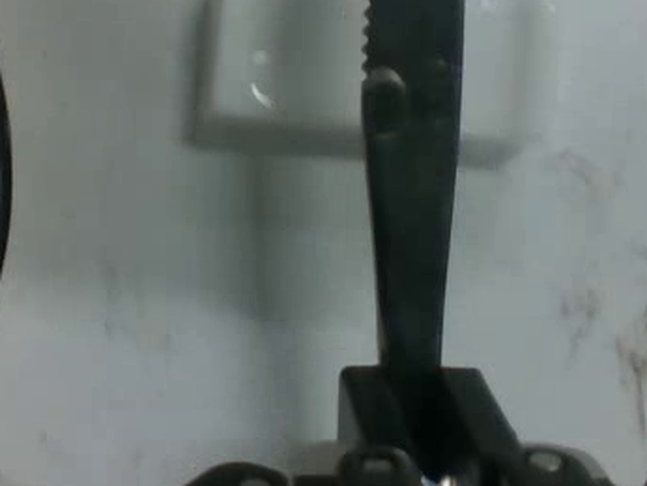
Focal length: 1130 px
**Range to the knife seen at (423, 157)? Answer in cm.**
Roughly 17.3 centimeters.

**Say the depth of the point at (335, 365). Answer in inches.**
Estimated at 9.8 inches.

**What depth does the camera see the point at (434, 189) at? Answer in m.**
Roughly 0.174 meters from the viewpoint.

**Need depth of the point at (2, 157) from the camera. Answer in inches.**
The point at (2, 157) sits about 8.6 inches away.

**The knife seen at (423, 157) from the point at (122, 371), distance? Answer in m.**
Estimated: 0.099 meters.

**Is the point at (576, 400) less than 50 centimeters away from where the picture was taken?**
yes

